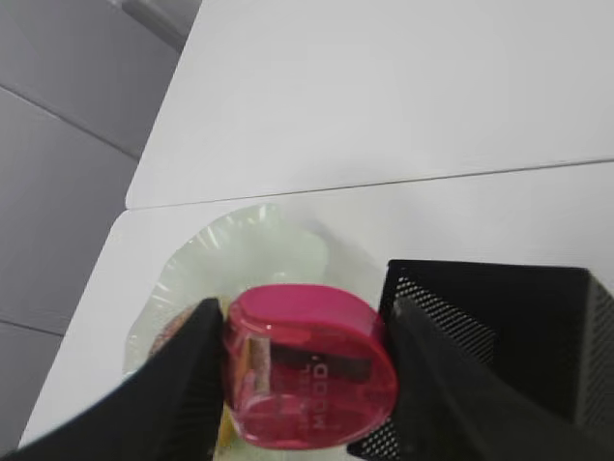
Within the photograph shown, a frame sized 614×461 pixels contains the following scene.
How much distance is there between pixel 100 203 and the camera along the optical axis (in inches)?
43.34

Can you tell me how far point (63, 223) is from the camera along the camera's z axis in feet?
3.44

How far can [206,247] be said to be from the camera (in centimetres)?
40.7

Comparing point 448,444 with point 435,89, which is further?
point 435,89

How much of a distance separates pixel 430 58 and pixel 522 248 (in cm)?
18.5

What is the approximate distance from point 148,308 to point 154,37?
1.01 m

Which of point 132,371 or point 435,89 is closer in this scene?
point 435,89

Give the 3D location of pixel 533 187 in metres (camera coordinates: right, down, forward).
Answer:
(0.133, -0.026, 0.279)

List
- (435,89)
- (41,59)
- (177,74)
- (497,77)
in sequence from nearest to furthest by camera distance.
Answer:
1. (497,77)
2. (435,89)
3. (177,74)
4. (41,59)

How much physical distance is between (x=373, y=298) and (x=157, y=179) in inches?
16.96

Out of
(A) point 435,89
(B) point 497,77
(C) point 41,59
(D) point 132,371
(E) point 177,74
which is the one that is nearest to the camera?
(B) point 497,77

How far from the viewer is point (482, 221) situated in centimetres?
29.3

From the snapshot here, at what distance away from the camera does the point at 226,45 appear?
0.67 metres

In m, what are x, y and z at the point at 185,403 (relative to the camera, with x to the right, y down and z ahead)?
(-0.019, 0.027, 0.076)

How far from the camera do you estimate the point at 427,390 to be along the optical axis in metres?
0.08

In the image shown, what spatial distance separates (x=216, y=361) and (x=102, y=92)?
1164 millimetres

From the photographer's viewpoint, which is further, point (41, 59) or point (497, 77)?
point (41, 59)

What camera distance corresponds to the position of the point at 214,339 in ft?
0.32

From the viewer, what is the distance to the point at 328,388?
0.336ft

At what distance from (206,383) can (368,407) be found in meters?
0.04

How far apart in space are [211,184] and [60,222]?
2.163 ft

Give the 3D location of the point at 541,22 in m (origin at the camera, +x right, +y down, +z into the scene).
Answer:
(0.159, -0.141, 0.318)

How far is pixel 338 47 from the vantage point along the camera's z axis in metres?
0.47
